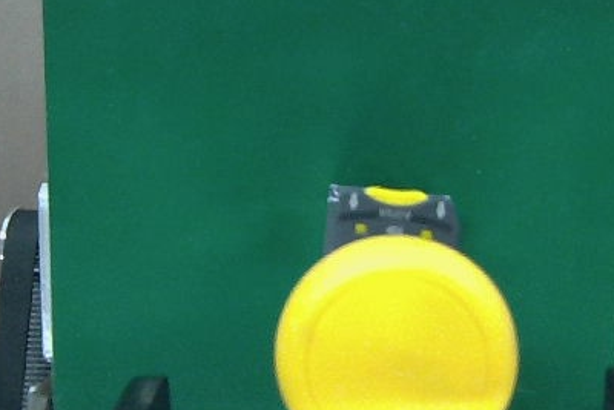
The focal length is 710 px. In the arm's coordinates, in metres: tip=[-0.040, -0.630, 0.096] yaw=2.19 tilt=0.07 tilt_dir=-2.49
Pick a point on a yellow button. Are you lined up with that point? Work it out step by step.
Yellow button: pixel (398, 358)
Where the gripper would land: (382, 387)
Gap right in the picture ≈ 0.002 m
Gap up in the picture ≈ 0.013 m
Picture right, in the arm's axes = (cos(yaw), sin(yaw)) = (cos(2.19), sin(2.19)) = (-0.580, 0.814)
Picture up, in the arm's axes = (-sin(yaw), cos(yaw)) = (-0.814, -0.580)
Move = gap right * picture right + gap up * picture up = 0.002 * (-0.580, 0.814) + 0.013 * (-0.814, -0.580) = (-0.012, -0.006) m
Target = tip + move = (-0.040, -0.630) + (-0.012, -0.006) = (-0.052, -0.636) m
Length of the move = sqrt((-0.012)^2 + (-0.006)^2) = 0.013 m
Lined up (within 0.02 m)? 0.013 < 0.02, so yes
